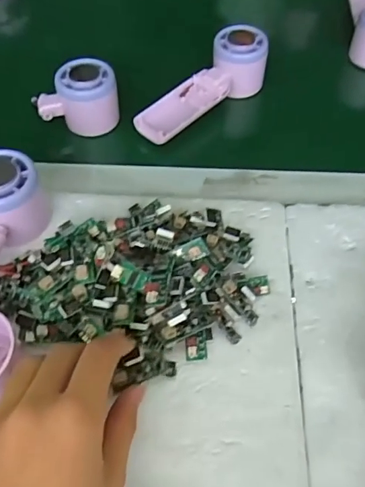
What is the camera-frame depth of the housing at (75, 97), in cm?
45.4
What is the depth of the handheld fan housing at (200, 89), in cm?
47.0
